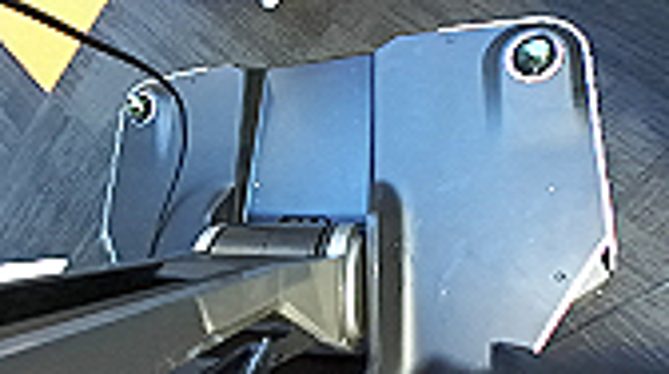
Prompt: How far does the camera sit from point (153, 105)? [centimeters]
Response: About 52.4 cm

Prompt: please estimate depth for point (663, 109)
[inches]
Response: About 20.6 in

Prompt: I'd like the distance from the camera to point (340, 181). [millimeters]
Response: About 426 mm

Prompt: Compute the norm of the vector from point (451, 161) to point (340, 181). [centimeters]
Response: About 13.0 cm

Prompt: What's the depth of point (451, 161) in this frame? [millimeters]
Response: About 374 mm

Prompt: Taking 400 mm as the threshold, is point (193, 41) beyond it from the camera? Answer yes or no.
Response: Yes

